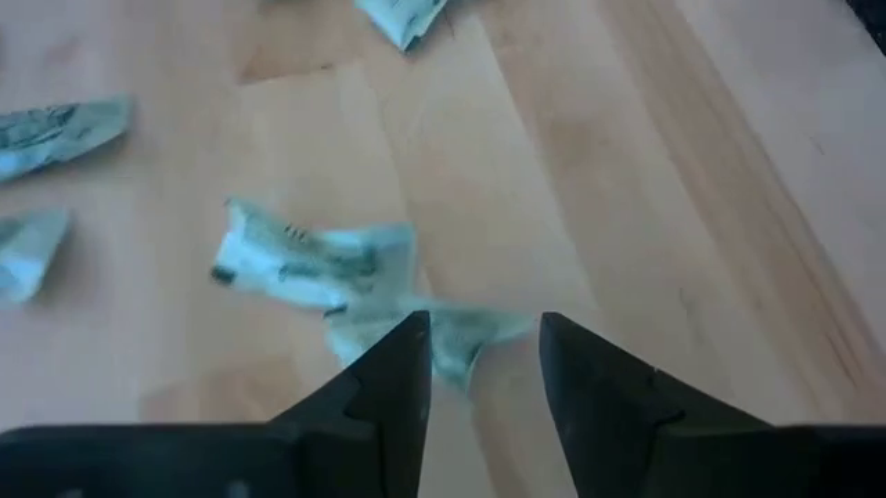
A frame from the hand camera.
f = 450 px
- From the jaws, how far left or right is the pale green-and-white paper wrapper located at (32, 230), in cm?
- left: 13.1 cm
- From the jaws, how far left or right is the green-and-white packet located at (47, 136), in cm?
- left: 12.9 cm
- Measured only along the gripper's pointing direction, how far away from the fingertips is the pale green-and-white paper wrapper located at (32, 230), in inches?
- around 1.1 in
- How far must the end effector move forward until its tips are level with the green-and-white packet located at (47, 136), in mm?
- around 39 mm
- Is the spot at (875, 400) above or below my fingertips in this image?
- below
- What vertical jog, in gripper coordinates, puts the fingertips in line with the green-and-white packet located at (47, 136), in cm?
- up: 4.3 cm
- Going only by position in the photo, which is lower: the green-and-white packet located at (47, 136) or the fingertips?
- the fingertips
